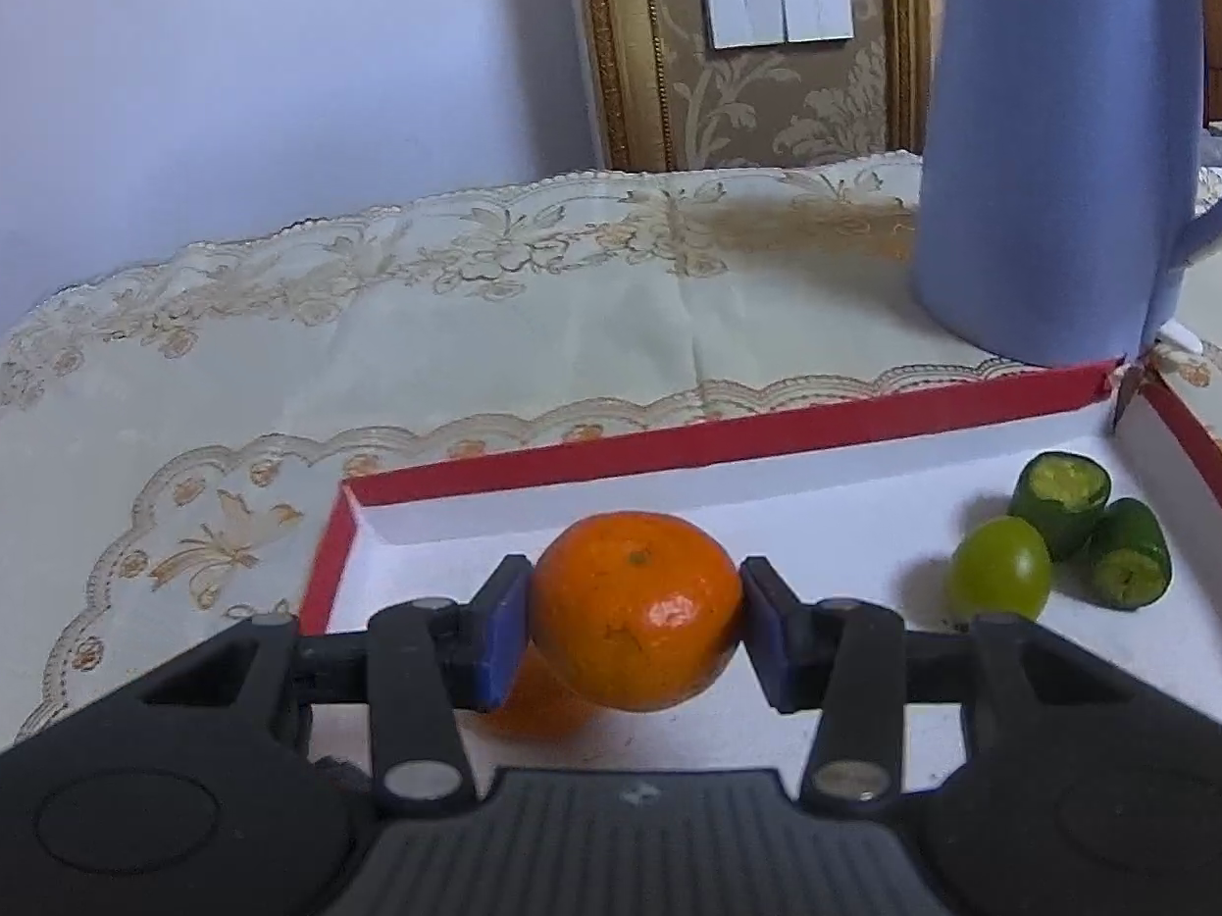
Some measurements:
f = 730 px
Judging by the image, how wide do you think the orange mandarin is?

I'd say 39 mm.

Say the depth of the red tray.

The camera is 258 mm from the red tray.

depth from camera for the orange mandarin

Depth: 126 mm.

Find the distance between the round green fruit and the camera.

Maybe 193 mm.

